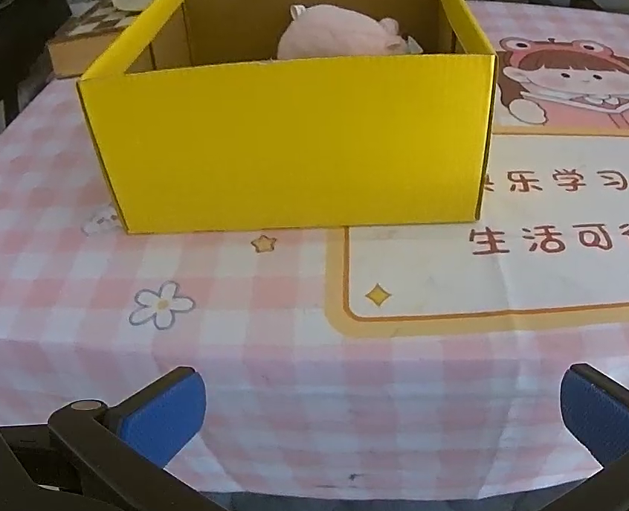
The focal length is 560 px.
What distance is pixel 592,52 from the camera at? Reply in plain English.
Looks like 557 millimeters.
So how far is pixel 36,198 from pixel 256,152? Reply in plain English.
I'd say 222 millimeters.
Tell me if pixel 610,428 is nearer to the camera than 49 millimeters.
No
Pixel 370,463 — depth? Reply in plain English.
That's 345 millimeters.
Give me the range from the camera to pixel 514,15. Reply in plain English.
It's roughly 649 millimeters from the lens.
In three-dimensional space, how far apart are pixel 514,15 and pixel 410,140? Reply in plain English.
It's about 465 millimeters.
